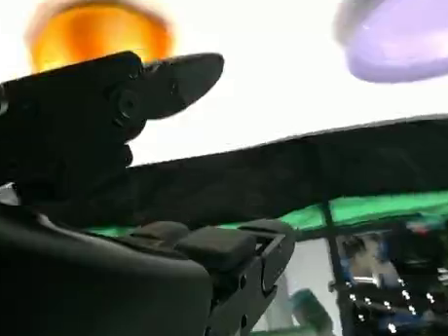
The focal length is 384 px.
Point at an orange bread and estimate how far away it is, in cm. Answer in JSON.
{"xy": [99, 31], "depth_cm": 24.9}
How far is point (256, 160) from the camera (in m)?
0.898
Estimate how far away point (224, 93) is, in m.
0.400
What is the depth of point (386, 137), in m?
0.916
